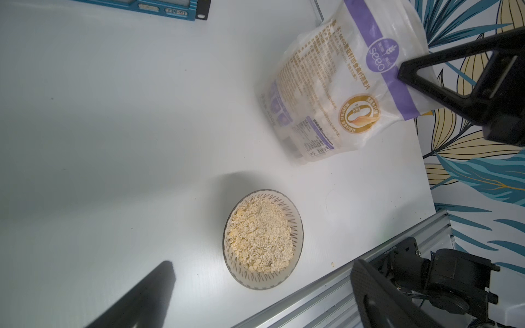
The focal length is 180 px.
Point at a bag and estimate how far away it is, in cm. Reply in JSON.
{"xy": [334, 94], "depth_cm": 22.6}
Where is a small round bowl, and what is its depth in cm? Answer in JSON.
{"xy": [256, 280], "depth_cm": 23.0}
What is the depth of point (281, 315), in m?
0.287
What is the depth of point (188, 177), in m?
0.260
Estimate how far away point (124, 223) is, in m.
0.221
